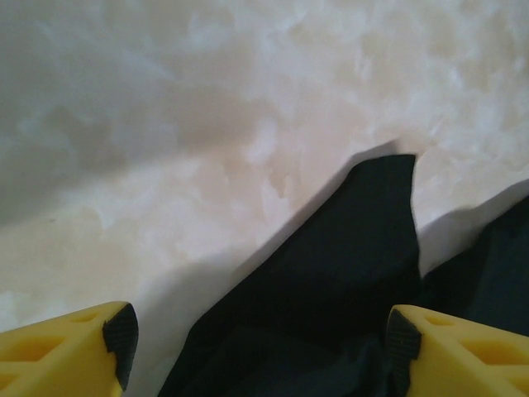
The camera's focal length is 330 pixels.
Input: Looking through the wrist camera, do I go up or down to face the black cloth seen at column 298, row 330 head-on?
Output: down
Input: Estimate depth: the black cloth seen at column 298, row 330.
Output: 169 mm
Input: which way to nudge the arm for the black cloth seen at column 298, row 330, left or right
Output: right
